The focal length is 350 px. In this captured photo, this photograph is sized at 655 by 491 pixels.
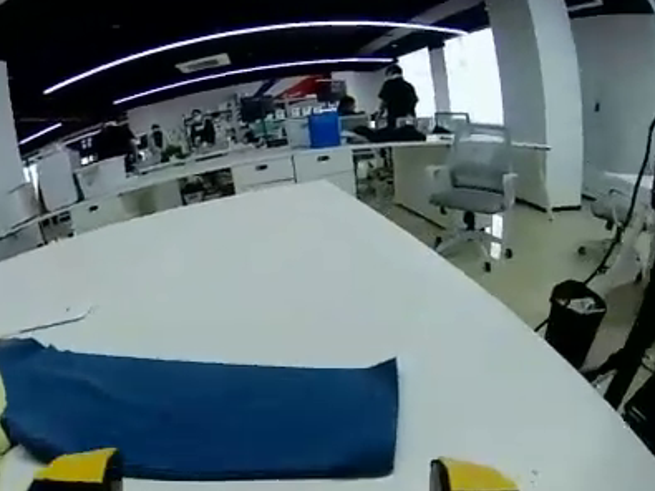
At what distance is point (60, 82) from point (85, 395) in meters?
5.05

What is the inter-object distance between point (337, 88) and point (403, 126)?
268.3 centimetres

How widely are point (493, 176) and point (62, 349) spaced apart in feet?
7.69

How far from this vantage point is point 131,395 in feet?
0.72

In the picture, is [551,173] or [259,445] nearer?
[259,445]

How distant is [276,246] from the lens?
0.51 m

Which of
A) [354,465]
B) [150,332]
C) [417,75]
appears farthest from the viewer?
[417,75]

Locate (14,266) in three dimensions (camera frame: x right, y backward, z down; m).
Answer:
(-0.861, -0.682, 0.024)

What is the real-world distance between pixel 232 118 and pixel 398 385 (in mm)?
5332

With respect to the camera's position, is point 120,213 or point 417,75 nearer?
point 120,213

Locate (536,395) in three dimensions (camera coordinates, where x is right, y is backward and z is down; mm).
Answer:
(147, -191, 93)

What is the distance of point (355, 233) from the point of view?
1.750 ft

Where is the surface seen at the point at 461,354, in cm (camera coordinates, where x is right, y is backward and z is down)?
(10.5, -24.5, 7.9)

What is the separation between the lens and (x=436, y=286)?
0.35 m

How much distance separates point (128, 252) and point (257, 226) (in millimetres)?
258

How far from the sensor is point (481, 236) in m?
2.30

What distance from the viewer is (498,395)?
19.9 centimetres

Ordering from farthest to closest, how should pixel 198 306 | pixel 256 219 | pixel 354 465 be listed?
1. pixel 256 219
2. pixel 198 306
3. pixel 354 465

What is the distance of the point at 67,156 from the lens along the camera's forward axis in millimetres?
1733

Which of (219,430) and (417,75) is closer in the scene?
(219,430)

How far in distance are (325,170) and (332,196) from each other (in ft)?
4.82

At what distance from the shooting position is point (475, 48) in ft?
13.69

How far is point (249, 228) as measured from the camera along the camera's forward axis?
2.030 ft
